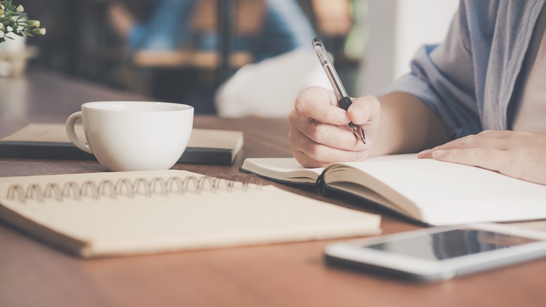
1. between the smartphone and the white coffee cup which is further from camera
Probably the white coffee cup.
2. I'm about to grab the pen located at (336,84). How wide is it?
Best guess: 0.3in.
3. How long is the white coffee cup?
Somewhere around 3.7in.
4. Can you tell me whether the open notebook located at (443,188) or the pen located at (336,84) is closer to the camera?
The closer one is the open notebook.
